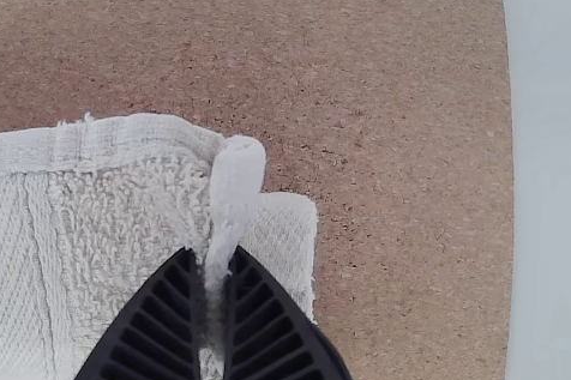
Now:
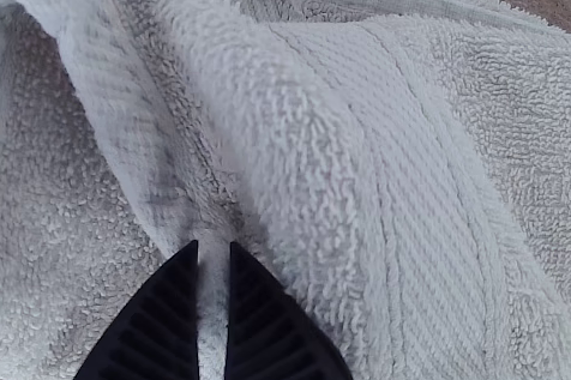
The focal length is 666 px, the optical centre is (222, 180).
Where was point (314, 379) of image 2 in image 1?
on the gripper
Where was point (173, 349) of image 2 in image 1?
on the gripper
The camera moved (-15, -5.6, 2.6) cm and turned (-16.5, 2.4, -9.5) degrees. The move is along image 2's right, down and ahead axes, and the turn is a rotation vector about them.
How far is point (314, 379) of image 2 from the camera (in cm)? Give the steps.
In image 1: it moves with the camera, so can't triangulate
Depth by eye ~ 10.1 cm
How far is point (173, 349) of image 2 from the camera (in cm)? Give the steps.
In image 1: it moves with the camera, so can't triangulate
Depth by eye ~ 10.7 cm
